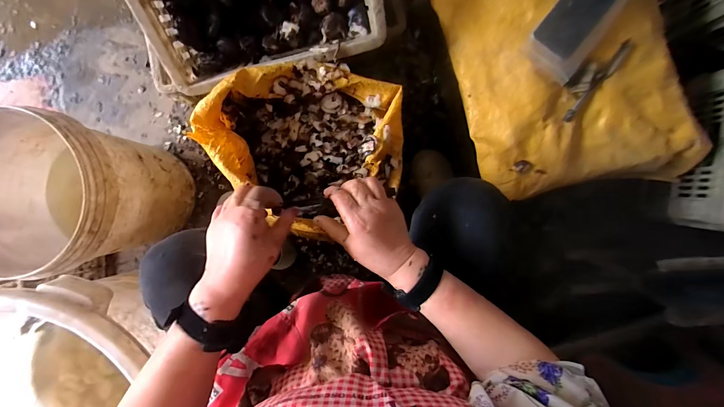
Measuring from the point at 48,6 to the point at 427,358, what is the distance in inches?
54.19

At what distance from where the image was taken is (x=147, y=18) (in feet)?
1.47

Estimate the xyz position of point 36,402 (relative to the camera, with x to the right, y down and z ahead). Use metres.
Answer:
(-0.653, 0.399, 0.612)

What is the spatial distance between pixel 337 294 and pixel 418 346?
124 mm

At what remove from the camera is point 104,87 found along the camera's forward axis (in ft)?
2.94

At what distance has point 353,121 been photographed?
0.55m

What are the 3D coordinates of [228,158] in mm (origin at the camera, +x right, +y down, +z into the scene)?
(-202, -68, 460)

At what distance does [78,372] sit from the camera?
0.67 m

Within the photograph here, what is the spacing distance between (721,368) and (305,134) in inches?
35.05

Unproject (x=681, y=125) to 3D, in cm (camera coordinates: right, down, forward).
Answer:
(67.9, -16.5, 64.7)

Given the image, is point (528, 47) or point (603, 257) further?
point (603, 257)

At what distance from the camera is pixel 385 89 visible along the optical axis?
0.53 meters

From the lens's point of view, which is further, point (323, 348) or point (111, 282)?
point (111, 282)

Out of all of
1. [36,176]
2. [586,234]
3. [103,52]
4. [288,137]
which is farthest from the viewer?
[586,234]

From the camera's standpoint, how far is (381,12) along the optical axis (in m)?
0.49

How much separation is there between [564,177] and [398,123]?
346mm

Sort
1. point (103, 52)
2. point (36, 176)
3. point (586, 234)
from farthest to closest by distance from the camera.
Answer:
point (586, 234)
point (103, 52)
point (36, 176)

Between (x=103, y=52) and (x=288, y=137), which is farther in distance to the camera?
(x=103, y=52)

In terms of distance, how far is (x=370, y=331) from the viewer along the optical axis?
0.38m

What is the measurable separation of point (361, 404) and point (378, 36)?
0.51 m

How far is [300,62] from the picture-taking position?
499 millimetres

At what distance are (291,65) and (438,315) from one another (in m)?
0.43

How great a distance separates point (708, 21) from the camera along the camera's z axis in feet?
2.69
